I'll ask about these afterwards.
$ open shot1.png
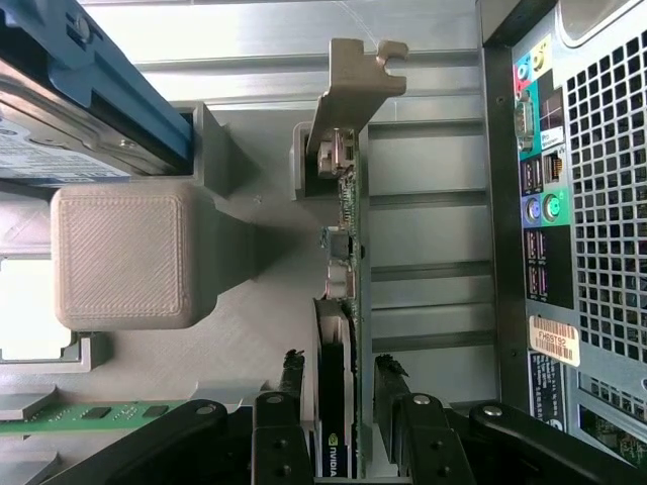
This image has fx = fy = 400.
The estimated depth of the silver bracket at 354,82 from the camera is four inches.
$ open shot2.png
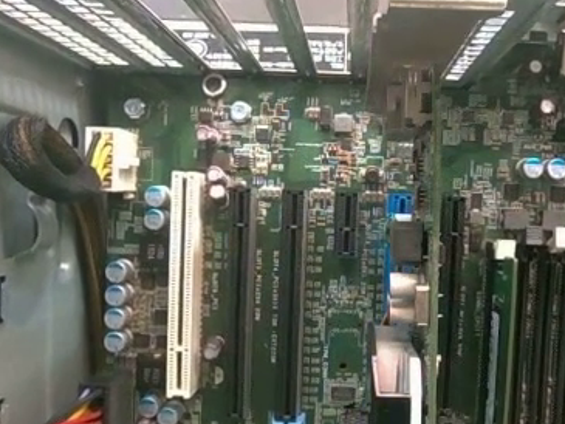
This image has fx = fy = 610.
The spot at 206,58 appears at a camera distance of nine inches.
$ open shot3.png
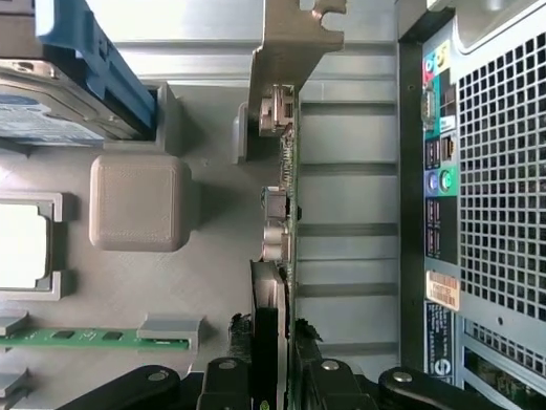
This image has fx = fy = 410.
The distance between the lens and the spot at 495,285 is eight inches.
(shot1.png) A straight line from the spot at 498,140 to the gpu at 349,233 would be four inches long.
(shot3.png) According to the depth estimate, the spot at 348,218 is eleven inches from the camera.
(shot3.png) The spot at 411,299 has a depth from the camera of ten inches.
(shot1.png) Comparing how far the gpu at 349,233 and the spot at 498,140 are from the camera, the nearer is the gpu at 349,233.
